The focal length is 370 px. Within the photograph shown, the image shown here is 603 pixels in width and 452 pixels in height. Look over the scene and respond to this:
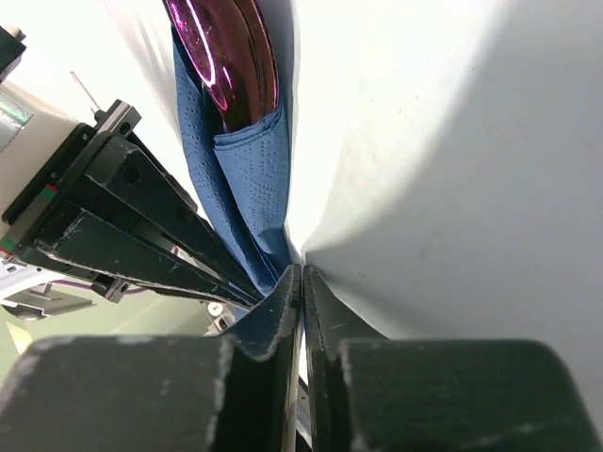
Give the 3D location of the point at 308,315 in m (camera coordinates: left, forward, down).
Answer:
(-0.001, 0.091, 0.022)

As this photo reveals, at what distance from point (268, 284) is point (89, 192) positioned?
0.09m

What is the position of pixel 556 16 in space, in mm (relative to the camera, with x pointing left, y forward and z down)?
(-28, 40, -24)

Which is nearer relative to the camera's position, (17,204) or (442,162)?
(442,162)

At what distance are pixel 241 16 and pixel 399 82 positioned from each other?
0.134 feet

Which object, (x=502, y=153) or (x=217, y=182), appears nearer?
(x=502, y=153)

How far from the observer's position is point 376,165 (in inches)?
3.12

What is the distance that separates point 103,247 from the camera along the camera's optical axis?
0.515 ft

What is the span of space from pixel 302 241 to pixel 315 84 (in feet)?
0.23

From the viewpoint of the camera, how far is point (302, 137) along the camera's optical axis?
0.10 metres

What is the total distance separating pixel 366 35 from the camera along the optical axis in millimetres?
62

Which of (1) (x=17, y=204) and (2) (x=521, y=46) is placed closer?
(2) (x=521, y=46)

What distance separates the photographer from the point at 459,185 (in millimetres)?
64

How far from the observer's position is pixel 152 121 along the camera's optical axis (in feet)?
0.88

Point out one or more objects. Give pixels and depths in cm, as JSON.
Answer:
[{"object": "utensils", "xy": [231, 56], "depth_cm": 8.6}]

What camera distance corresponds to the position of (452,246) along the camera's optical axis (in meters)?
0.07

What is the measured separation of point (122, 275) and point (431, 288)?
0.14 meters

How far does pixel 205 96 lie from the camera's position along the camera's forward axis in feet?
0.36
